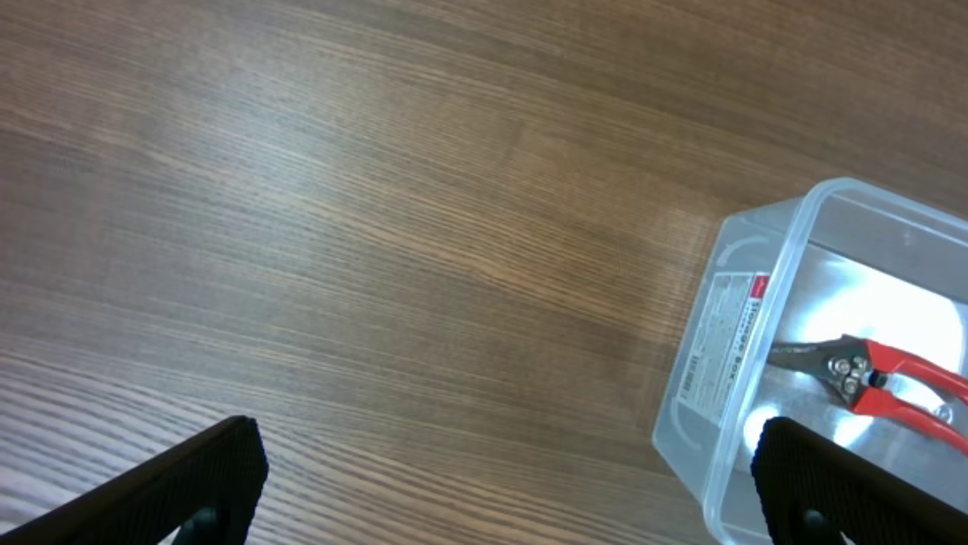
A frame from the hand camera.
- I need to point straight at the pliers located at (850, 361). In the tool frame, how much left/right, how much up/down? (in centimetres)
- You'd move 22.4 cm to the right and 14.1 cm down.
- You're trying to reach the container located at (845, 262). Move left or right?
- Right!
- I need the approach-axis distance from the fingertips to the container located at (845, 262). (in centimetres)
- About 24.7 cm, forward only.
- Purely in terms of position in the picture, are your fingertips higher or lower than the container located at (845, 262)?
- The fingertips are lower in the picture.
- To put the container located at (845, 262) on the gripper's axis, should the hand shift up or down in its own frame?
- Move the gripper down.
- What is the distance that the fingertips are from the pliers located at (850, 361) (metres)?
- approx 0.338 m
